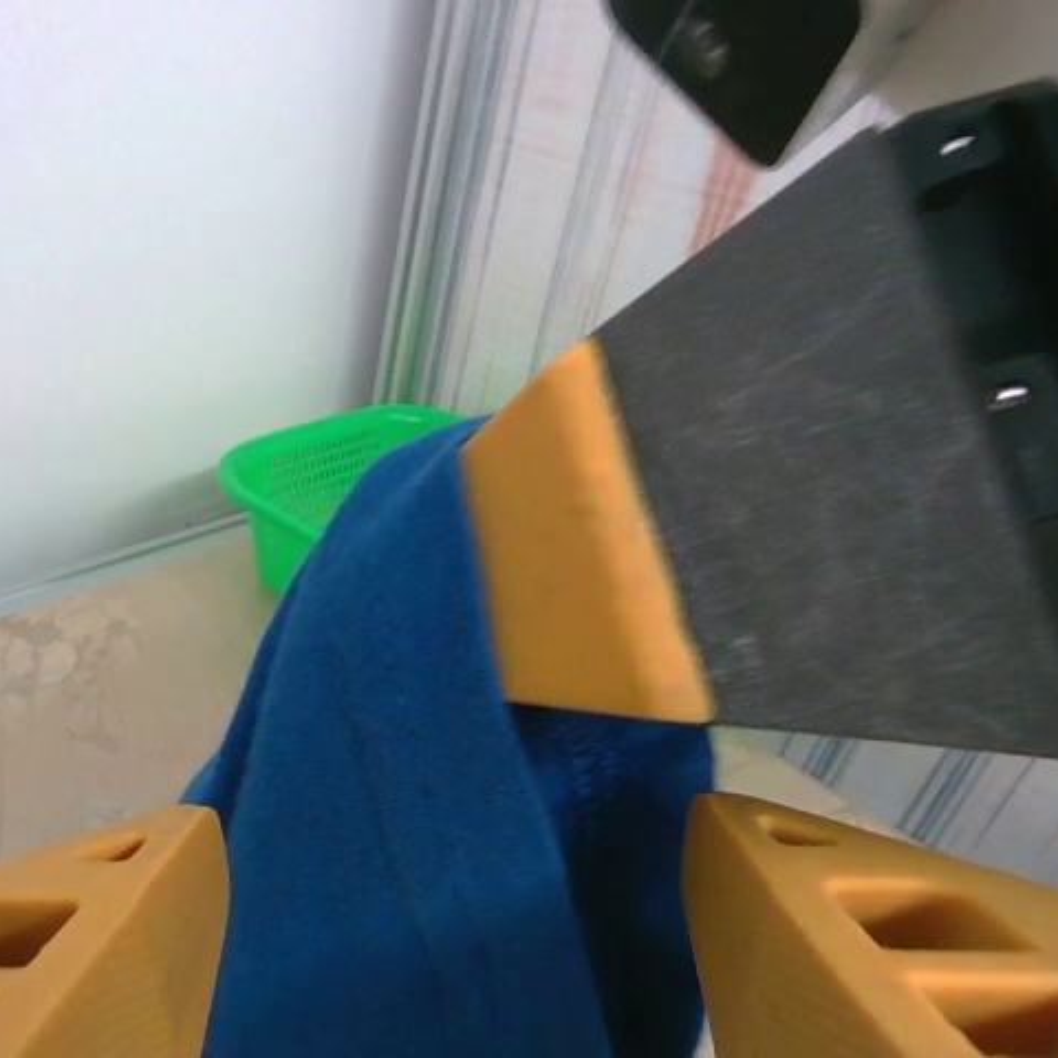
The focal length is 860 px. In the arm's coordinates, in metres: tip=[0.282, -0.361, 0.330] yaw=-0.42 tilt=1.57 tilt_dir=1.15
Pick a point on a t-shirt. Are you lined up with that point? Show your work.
T-shirt: at (384, 794)
Going straight down, the gripper lands at: (448, 836)
Offset right in the picture ≈ -0.008 m
Offset up in the picture ≈ 0.000 m
Picture right, in the arm's axes = (cos(yaw), sin(yaw)) = (cos(-0.42), sin(-0.42)) = (0.913, -0.408)
Picture up, in the arm's axes = (-sin(yaw), cos(yaw)) = (0.408, 0.913)
Move = offset right × picture right + offset up × picture up = -0.008 × (0.913, -0.408) + 0.000 × (0.408, 0.913) = (-0.007, 0.003) m
Goal = tip + move = (0.282, -0.361) + (-0.007, 0.003) = (0.275, -0.358) m
Distance to move = √((-0.007)² + 0.003²) = 0.008 m
Lined up (within 0.02 m)? 0.008 < 0.02, so yes
